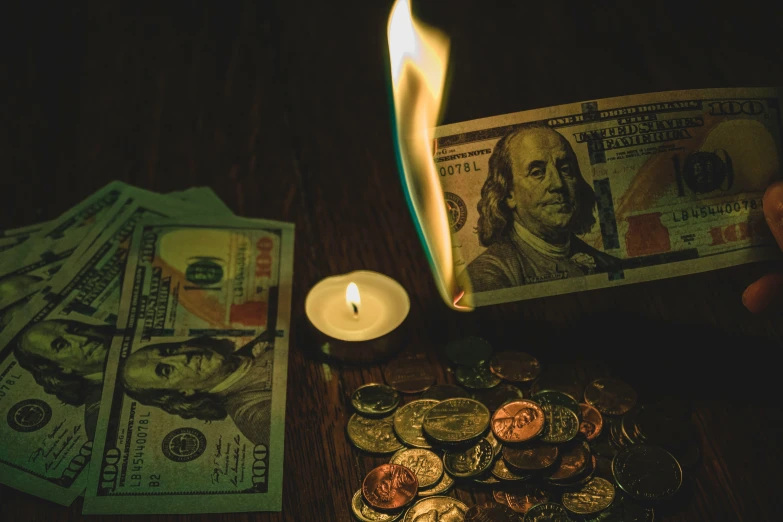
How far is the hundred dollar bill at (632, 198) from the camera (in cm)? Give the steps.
Endpoints: (448, 215), (782, 163)
Actual span ~ 13.0 cm
Span in pixels = sqrt((782 - 448)**2 + (215 - 163)**2) = 338 px
Focal length ~ 1570 px
Distance = focal length * actual span / span in pixels = 1570 * 13.0 / 338 = 60.4 cm
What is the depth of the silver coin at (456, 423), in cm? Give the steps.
Endpoints: (422, 422), (490, 417)
Actual span ~ 2.5 cm
Span in pixels = sqrt((490 - 422)**2 + (422 - 417)**2) = 68 px
Distance = focal length * actual span / span in pixels = 1570 * 2.5 / 68 = 57.7 cm
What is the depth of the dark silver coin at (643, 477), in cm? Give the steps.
Endpoints: (612, 473), (683, 473)
Actual span ~ 2.5 cm
Span in pixels = 683 - 612 = 71 px
Distance = focal length * actual span / span in pixels = 1570 * 2.5 / 71 = 55.3 cm
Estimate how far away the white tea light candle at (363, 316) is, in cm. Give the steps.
Endpoints: (304, 312), (409, 312)
Actual span ~ 4.1 cm
Span in pixels = 409 - 304 = 105 px
Distance = focal length * actual span / span in pixels = 1570 * 4.1 / 105 = 61.3 cm
